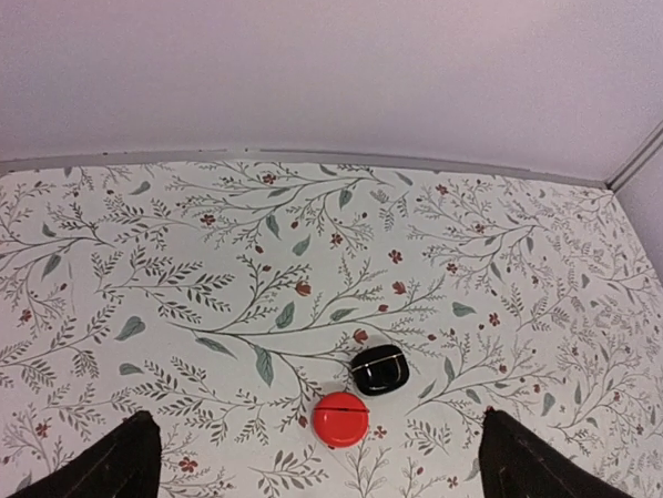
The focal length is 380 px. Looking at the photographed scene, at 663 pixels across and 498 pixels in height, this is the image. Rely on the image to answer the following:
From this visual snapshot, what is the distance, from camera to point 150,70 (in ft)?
1.114

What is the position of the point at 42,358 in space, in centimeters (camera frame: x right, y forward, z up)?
(-26.7, 27.0, -10.3)

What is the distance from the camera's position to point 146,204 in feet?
1.257

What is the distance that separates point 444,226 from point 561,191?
0.315 m

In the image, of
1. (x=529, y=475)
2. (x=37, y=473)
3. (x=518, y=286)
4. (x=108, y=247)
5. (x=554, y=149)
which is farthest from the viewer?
(x=554, y=149)

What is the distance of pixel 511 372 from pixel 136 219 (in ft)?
1.479

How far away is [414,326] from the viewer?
1.265 feet

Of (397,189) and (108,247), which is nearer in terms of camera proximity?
(108,247)

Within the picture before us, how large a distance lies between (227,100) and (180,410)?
33.0 cm

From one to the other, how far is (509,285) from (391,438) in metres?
0.251

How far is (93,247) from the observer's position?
0.340 meters

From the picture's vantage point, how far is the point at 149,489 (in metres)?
0.080

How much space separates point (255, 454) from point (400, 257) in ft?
0.855

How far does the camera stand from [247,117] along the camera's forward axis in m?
0.427

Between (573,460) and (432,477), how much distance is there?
0.199m

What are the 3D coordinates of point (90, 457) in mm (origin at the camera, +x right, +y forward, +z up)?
(-53, 63, -47)

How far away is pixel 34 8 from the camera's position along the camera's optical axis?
23.4 cm

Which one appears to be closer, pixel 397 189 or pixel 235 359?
pixel 235 359

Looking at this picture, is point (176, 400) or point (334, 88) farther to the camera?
point (334, 88)

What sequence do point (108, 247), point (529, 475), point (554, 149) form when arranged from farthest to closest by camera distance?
1. point (554, 149)
2. point (108, 247)
3. point (529, 475)

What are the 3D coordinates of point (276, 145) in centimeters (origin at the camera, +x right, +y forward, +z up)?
(-7.0, 47.3, 13.3)

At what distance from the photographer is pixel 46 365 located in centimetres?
26.8

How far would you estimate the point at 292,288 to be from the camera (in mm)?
375
